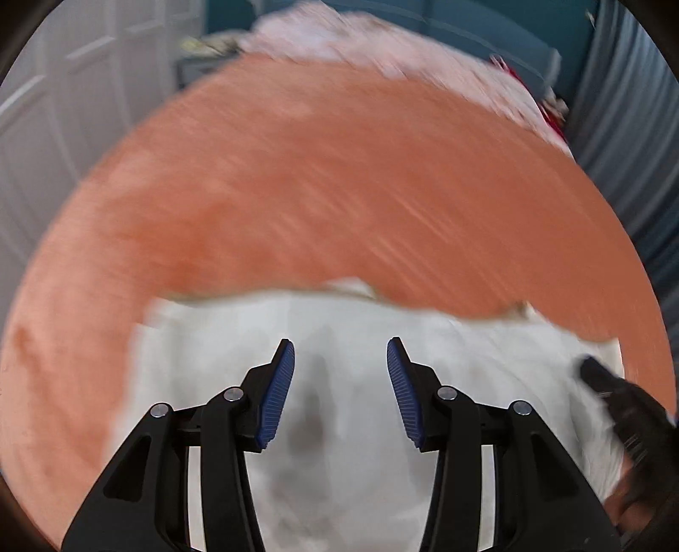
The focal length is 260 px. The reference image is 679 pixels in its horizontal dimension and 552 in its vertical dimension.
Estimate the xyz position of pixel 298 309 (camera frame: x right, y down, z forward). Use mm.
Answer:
(-34, 28, 216)

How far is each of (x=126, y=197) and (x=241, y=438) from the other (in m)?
0.381

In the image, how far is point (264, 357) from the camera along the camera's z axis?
187 millimetres

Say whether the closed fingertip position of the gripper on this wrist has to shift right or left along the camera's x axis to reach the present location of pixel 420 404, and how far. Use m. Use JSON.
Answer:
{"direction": "right", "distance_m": 0.025}

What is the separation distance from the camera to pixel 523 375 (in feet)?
0.657

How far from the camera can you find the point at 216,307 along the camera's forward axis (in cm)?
20.5

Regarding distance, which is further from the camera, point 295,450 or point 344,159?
point 344,159

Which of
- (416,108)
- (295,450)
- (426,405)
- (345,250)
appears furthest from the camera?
(416,108)

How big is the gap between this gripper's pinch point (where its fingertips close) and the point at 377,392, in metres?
0.081

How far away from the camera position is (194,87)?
21.21 inches

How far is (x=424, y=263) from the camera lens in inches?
11.00

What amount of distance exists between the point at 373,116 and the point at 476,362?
0.522 metres

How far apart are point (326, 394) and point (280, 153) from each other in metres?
0.339

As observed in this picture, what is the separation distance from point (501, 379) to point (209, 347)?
263 millimetres

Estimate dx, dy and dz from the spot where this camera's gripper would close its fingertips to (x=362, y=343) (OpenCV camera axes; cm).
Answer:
(1.9, 2.0, 7.5)

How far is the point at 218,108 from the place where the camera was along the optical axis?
0.448m

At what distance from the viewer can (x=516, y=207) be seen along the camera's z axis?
1.286 feet

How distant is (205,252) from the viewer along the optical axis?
24.5 cm

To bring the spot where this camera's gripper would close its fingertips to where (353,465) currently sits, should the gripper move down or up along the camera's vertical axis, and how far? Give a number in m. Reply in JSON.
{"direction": "down", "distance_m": 0.100}

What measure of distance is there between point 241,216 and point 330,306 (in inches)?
5.97

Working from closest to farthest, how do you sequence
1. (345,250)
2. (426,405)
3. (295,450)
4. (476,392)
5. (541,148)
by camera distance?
(426,405) → (295,450) → (476,392) → (345,250) → (541,148)

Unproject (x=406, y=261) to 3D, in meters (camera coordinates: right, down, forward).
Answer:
(0.073, -0.015, 0.278)

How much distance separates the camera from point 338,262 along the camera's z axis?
264 mm

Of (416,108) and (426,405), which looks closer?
(426,405)

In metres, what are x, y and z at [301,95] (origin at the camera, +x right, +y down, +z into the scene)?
(-0.093, -0.441, 0.527)

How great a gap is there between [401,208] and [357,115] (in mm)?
308

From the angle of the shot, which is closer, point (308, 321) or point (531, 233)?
point (308, 321)
